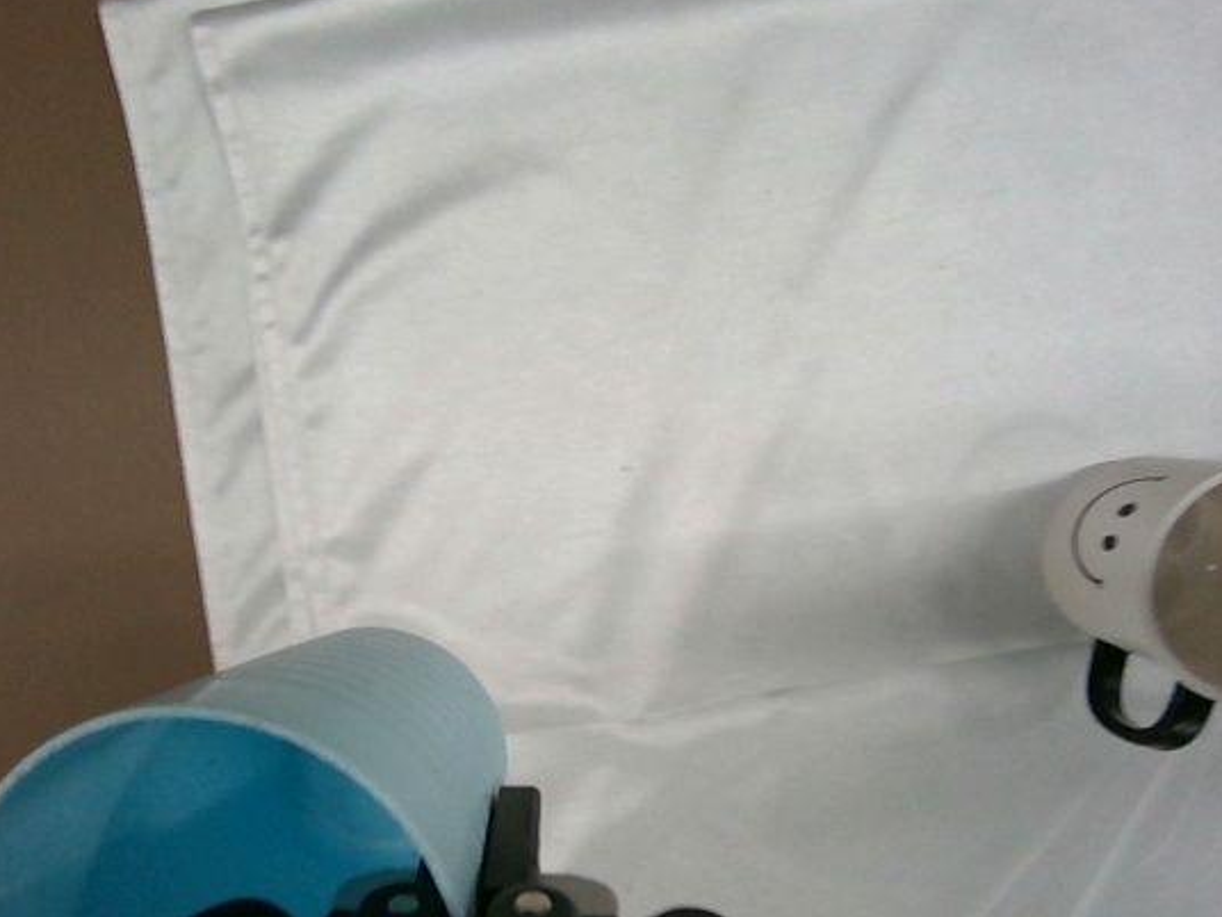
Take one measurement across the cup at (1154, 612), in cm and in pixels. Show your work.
Actual size ≈ 12.0 cm
Edge pixels: (1154, 457), (1154, 747)
Size in the image = 747 − 457 = 290 px
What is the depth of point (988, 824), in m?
0.434
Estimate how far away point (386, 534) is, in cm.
42.9
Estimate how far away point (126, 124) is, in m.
0.412
